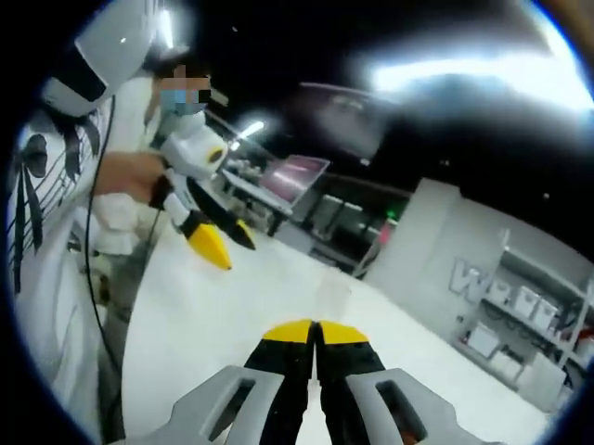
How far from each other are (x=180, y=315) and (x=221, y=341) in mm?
48

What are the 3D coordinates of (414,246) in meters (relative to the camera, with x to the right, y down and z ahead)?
(1.936, 0.306, 3.200)

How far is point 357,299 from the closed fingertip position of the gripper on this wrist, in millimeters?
631

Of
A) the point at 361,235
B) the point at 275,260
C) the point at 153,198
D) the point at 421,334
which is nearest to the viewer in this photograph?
the point at 153,198

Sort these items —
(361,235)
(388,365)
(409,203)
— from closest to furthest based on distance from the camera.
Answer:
(388,365), (409,203), (361,235)

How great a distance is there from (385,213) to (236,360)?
13.740ft

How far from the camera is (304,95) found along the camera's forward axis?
2.847 ft

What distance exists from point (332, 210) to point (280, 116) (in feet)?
12.66

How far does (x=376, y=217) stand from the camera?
404.4cm

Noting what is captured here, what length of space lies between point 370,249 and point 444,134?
244.3cm

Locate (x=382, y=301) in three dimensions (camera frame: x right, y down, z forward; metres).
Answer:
(0.404, 0.395, 0.960)

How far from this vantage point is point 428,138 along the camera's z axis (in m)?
2.54

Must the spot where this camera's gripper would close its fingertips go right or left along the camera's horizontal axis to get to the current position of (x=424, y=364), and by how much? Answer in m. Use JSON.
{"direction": "right", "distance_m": 0.298}

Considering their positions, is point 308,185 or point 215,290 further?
point 308,185

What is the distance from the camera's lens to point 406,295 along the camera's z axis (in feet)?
9.91

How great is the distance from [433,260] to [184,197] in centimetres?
367.6

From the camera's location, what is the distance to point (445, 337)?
7.637 feet

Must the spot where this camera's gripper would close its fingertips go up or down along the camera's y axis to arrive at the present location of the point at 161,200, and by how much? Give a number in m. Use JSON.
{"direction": "up", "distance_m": 0.091}

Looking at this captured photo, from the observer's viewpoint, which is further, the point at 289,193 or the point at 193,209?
the point at 289,193

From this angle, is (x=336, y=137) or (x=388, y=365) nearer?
(x=388, y=365)

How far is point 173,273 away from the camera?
0.19 m

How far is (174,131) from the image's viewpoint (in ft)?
0.57

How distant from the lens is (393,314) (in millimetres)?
787

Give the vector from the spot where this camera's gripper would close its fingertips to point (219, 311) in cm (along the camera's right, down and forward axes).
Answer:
(-11.6, 4.1, 7.0)

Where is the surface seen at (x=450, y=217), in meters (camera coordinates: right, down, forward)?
(2.637, -0.225, 2.931)

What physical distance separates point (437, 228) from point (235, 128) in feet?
16.15

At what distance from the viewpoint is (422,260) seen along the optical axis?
119.65 inches
